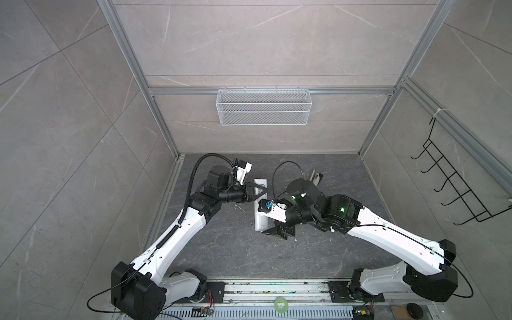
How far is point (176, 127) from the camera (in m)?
1.11
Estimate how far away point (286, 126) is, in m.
1.10
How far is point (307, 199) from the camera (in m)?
0.48
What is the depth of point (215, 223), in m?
0.94
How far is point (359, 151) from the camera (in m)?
1.25
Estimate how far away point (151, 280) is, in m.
0.40
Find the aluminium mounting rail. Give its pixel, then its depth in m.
(235, 292), 0.763 m
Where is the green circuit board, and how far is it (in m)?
(363, 312), 0.715 m
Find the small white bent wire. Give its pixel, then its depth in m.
(235, 204), 0.999 m
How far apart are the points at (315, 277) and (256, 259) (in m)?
0.25
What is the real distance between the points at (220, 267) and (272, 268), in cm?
22.0
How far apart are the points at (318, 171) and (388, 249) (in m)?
0.72
